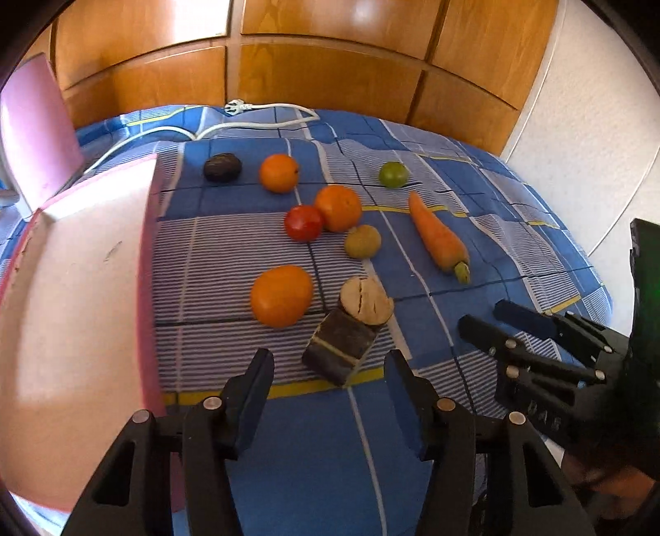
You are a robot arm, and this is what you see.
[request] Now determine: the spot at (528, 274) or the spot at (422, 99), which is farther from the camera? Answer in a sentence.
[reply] The spot at (422, 99) is more distant.
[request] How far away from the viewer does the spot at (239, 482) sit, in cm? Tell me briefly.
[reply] Roughly 9 centimeters.
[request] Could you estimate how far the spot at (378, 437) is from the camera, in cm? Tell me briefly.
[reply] Depth: 12 centimeters.
